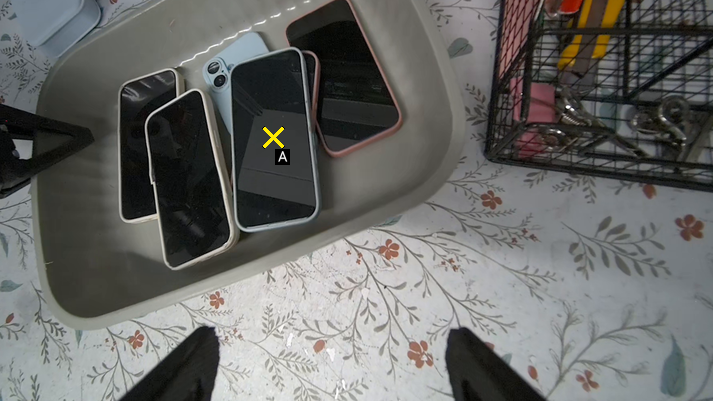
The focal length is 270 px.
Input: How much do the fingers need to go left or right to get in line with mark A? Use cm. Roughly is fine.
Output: Estimate: 6 cm to the left.
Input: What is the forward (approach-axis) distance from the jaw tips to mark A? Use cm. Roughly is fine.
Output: Mark A: 17 cm.
